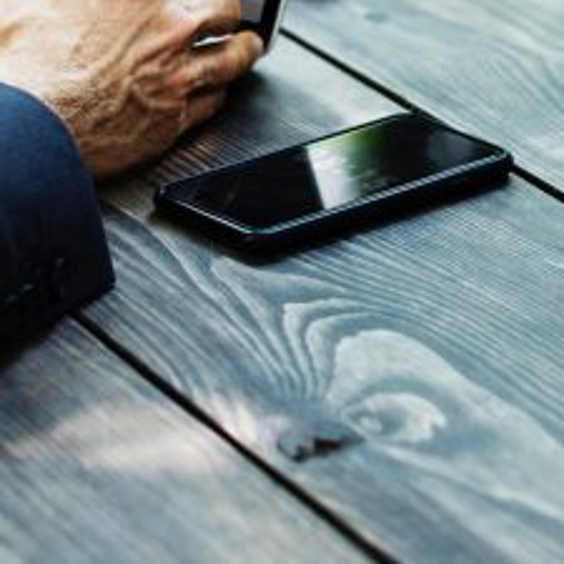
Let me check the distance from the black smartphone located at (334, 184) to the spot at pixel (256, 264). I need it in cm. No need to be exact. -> Measured in 3D, the distance from the black smartphone located at (334, 184) to the spot at pixel (256, 264) is 7 cm.
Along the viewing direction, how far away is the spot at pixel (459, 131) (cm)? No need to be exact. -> The camera is separated from the spot at pixel (459, 131) by 125 cm.
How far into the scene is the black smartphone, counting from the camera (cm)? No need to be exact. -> The camera is separated from the black smartphone by 119 cm.
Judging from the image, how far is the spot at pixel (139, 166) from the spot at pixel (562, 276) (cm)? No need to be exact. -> The distance of the spot at pixel (139, 166) from the spot at pixel (562, 276) is about 20 cm.
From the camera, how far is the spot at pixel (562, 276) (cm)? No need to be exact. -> The spot at pixel (562, 276) appears at a camera distance of 115 cm.
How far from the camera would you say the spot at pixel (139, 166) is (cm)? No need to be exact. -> The range from the camera to the spot at pixel (139, 166) is 121 cm.
